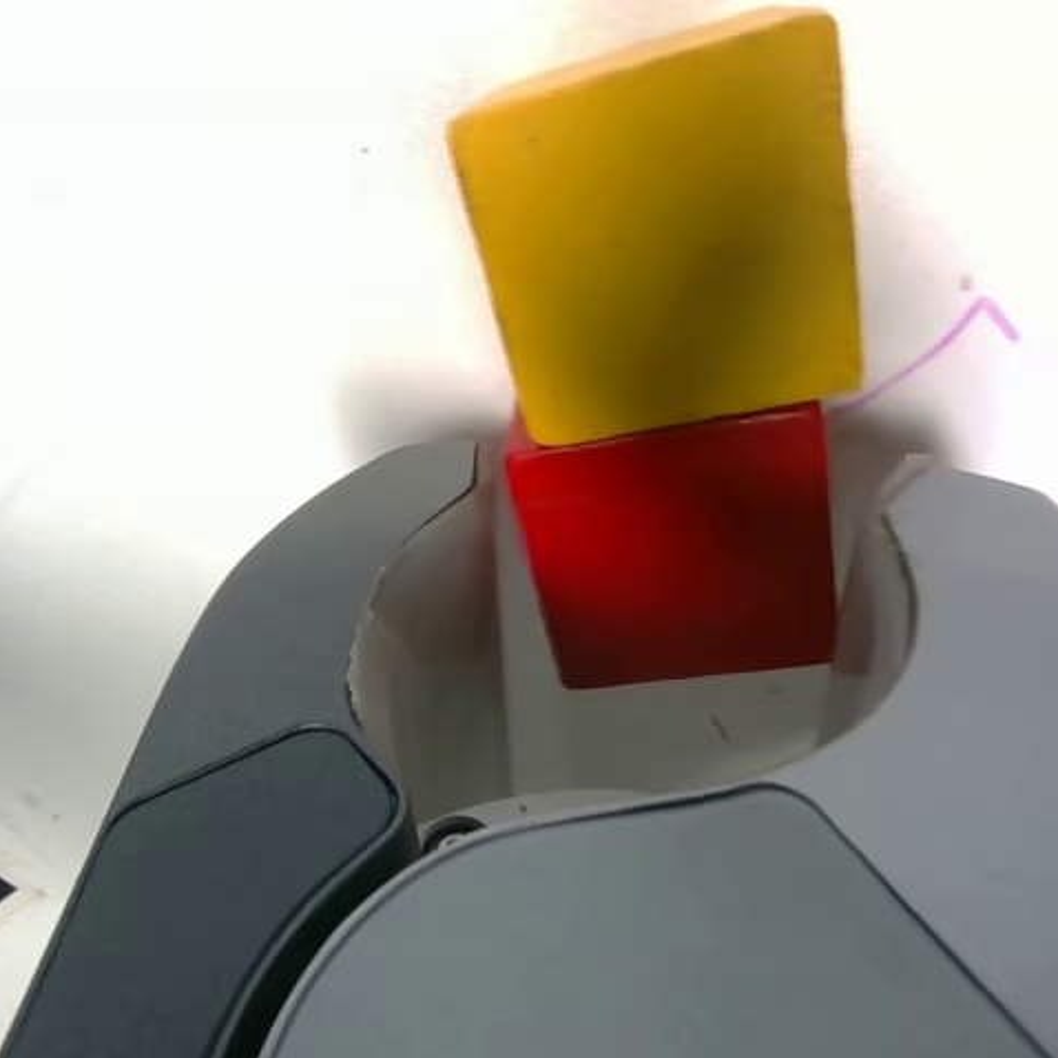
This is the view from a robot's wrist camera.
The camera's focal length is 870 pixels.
Question: How wide is the red cube at x=676, y=541 where the fingers would close on it?
[A] 2.1 cm
[B] 4.0 cm
[C] 1.1 cm
[D] 7.6 cm
Answer: [B] 4.0 cm

Question: Let me know the depth of the red cube at x=676, y=541.
[A] 5.8 cm
[B] 3.0 cm
[C] 11.4 cm
[D] 22.4 cm
Answer: [C] 11.4 cm

